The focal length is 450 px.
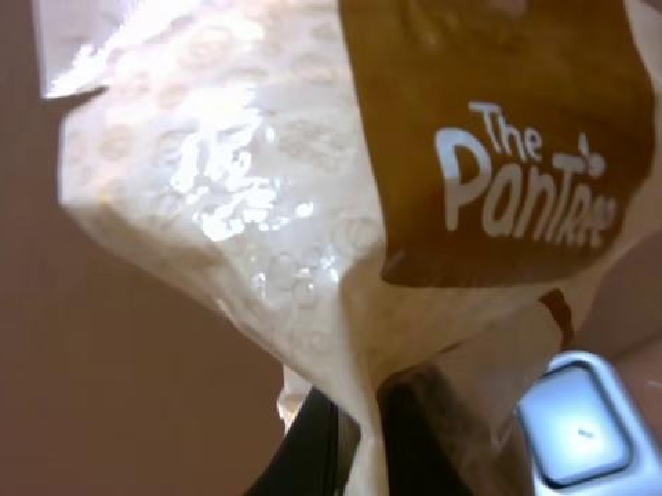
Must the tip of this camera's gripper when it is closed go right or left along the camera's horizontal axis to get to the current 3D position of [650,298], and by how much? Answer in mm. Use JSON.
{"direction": "right", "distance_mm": 271}

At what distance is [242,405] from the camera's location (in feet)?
1.509

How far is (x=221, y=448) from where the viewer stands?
502 mm

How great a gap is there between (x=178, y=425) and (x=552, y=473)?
0.363 metres

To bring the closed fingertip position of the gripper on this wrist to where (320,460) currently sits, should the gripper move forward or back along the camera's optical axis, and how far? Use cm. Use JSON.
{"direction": "back", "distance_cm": 3.1}

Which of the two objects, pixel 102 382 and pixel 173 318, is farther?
pixel 102 382

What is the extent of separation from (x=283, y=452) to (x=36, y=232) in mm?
372

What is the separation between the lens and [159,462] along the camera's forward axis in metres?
0.521

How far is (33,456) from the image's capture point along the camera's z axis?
522mm

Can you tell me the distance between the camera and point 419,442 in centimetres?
6.7

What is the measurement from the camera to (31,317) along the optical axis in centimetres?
40.8

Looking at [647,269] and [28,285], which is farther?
[28,285]

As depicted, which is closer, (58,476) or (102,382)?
(102,382)

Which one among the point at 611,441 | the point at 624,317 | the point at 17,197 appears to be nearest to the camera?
the point at 611,441

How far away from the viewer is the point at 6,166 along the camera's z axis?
0.335 meters

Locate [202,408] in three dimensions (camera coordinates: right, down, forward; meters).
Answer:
(-0.131, 0.164, 0.465)

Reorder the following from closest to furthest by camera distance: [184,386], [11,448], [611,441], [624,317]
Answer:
[611,441] → [624,317] → [184,386] → [11,448]

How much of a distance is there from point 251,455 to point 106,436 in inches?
6.18

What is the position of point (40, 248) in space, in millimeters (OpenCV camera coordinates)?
(-230, 1, 368)

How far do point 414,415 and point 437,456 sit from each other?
0.013m

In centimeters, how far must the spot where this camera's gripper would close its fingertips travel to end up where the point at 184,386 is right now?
39.6

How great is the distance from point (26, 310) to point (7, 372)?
0.294ft

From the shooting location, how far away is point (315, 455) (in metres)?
0.065

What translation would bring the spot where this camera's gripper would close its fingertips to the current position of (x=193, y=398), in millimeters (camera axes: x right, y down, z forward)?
(-142, 118, 362)

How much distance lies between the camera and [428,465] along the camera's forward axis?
0.200 feet

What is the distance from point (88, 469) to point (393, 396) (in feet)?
1.924

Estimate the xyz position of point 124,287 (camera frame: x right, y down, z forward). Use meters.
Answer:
(-0.173, 0.033, 0.387)
